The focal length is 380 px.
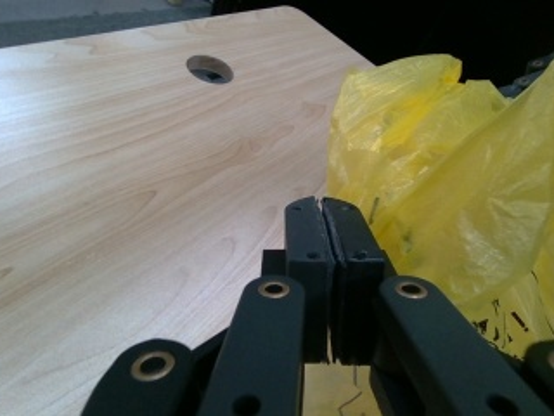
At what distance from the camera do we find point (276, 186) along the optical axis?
0.317 metres

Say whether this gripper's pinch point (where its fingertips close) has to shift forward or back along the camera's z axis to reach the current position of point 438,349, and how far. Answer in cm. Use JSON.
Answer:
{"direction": "back", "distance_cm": 5.7}

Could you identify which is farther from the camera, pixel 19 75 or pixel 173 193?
pixel 19 75

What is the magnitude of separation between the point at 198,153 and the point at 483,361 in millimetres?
282

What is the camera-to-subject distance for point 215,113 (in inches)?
13.78

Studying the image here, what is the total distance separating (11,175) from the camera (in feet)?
0.797

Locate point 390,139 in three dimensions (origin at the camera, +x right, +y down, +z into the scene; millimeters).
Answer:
(49, -30, 162)

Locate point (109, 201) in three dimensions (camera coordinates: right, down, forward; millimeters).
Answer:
(-112, -4, 255)

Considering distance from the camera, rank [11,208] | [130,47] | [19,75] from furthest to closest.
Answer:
1. [130,47]
2. [19,75]
3. [11,208]

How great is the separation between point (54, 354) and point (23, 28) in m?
1.550

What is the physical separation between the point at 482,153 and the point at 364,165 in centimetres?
4.9

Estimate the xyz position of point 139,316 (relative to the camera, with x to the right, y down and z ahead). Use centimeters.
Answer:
(-7.8, 6.1, 21.4)

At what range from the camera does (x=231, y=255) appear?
260mm

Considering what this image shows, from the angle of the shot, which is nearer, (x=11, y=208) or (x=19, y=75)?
(x=11, y=208)

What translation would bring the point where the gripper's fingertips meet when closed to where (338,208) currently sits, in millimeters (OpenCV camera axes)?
(7, -7, 1)

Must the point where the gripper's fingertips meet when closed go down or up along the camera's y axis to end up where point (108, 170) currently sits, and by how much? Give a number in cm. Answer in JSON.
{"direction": "up", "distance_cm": 3.4}

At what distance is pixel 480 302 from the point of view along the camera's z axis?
11.2 centimetres

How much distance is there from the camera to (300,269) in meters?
0.082

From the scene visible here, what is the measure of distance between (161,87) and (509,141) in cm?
30.9

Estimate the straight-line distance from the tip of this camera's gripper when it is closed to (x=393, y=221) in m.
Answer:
0.042

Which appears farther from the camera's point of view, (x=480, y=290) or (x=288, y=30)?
(x=288, y=30)

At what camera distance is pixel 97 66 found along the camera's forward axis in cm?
33.8

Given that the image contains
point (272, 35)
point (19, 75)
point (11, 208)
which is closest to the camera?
point (11, 208)

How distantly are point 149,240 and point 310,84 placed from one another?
28.6 centimetres

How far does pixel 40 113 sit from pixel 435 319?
312 mm

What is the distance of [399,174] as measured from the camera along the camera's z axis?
15.1 centimetres

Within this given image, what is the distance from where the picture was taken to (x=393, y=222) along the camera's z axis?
5.52 inches
